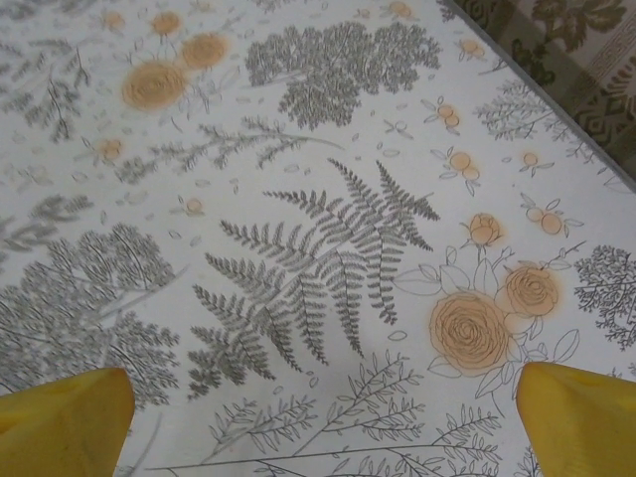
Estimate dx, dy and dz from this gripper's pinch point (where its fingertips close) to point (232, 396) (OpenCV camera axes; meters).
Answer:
(-0.042, 0.038, 0.086)

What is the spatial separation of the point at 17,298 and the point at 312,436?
0.16 metres

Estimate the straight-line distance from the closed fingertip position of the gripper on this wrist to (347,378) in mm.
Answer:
96

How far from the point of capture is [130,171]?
22.3 centimetres

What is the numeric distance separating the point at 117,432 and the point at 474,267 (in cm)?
17.6

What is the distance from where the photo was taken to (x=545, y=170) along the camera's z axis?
0.23m

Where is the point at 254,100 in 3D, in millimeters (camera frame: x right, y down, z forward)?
(-42, -87, 244)

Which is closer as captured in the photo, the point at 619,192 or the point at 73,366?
the point at 73,366

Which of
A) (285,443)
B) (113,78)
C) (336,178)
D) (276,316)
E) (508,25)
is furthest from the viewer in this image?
(508,25)

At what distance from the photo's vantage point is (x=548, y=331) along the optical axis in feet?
0.64

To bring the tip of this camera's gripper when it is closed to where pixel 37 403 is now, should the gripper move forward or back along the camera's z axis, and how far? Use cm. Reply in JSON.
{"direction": "back", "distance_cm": 2.0}

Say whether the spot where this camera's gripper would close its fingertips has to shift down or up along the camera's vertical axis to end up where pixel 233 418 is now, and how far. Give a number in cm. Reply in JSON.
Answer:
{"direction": "down", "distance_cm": 4.7}

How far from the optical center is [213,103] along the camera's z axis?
0.797ft

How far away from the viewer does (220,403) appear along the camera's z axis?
0.18m

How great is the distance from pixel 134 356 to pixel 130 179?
100 millimetres

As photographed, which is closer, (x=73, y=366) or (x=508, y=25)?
(x=73, y=366)

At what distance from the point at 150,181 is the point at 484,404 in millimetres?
210

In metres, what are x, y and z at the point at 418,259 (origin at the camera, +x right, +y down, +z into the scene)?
(0.052, 0.012, 0.207)

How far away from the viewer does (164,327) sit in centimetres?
19.0

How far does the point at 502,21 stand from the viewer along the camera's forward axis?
1.029 ft

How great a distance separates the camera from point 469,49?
266 millimetres

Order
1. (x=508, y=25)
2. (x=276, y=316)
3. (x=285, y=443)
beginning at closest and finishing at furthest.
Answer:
(x=285, y=443)
(x=276, y=316)
(x=508, y=25)

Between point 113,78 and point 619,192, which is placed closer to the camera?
point 619,192

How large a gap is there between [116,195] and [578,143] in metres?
0.28

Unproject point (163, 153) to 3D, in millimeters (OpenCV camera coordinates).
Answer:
(-93, -50, 228)

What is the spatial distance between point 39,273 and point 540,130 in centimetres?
29.9

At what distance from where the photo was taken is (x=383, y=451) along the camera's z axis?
172 mm
